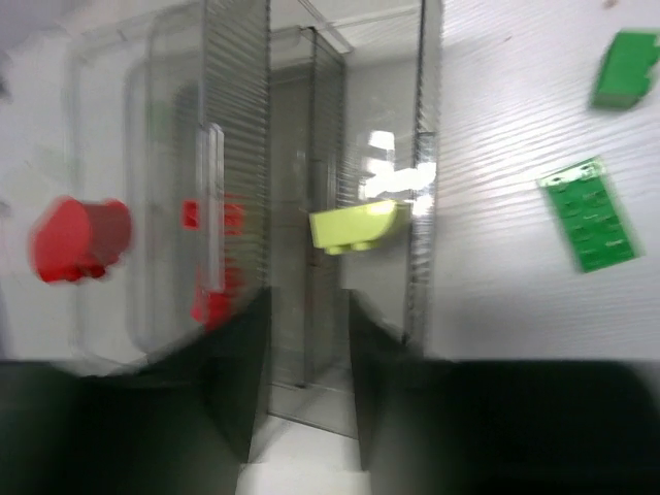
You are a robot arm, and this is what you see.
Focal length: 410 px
- left or right for the small green brick at (575,190)
- Right, as far as I can tell.
- Which way is the yellow-green lego from the fingertips, left or right, and how far? Use centimetres.
- Should be 2.3 centimetres to the right.
- What's the forward offset of the small green brick at (575,190) from the fingertips along the tool axis? Use centimetres.
- About 10.1 centimetres, forward only.
